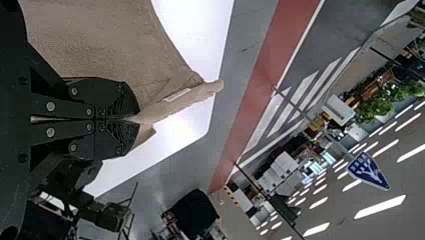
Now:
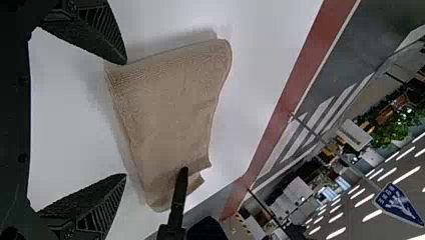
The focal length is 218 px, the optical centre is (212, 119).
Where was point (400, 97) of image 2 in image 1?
[386, 73]
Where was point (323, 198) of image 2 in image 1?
[310, 172]
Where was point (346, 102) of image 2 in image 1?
[331, 77]
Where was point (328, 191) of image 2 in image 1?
[315, 166]
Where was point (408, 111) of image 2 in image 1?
[392, 87]
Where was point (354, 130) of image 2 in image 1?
[339, 105]
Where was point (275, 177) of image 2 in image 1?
[262, 152]
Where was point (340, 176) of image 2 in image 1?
[325, 151]
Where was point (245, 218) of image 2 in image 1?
[233, 191]
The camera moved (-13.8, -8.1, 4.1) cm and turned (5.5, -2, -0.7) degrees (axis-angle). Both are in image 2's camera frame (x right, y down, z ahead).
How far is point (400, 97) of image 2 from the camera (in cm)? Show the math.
Same point in image 1: (386, 73)
Lens distortion: small
With the camera's turn undone = (386, 73) rotated by (-5.5, 2, 0.7) degrees = (396, 96)
Shift in x = 396 - 400 = -4 px, too small to triangulate
Estimated depth ≈ 891.8 cm
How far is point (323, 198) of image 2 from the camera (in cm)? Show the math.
Same point in image 1: (310, 172)
Lens distortion: small
With the camera's turn undone = (310, 172) rotated by (-5.5, 2, 0.7) degrees = (322, 197)
Shift in x = 322 - 323 = -1 px, too small to triangulate
Estimated depth ≈ 936.0 cm
